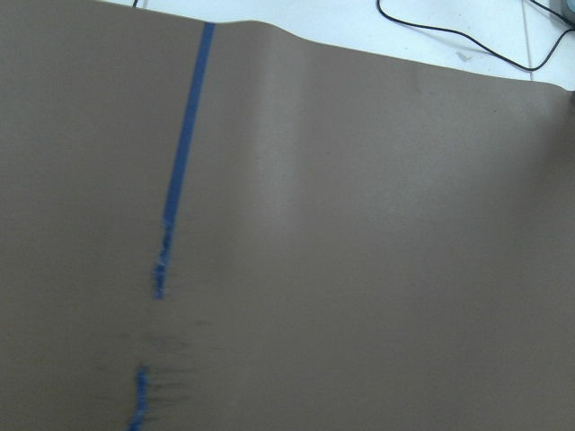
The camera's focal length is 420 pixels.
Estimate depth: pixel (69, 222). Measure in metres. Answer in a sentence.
Along the camera's viewing axis, pixel (69, 222) is 0.31 m out.
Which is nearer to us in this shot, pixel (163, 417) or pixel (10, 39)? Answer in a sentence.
Depth-wise, of pixel (163, 417) and pixel (10, 39), the nearer is pixel (163, 417).
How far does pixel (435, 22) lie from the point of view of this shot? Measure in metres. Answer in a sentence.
Relative to the camera, pixel (435, 22) sits at a depth of 0.56 m.
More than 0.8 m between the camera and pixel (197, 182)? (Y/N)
N.
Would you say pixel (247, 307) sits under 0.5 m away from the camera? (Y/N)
Y.
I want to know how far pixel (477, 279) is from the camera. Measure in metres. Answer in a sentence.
Along the camera's viewing axis, pixel (477, 279) is 0.34 m out.
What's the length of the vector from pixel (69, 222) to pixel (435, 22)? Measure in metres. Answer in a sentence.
Measured point to point, pixel (69, 222) and pixel (435, 22) are 0.52 m apart.
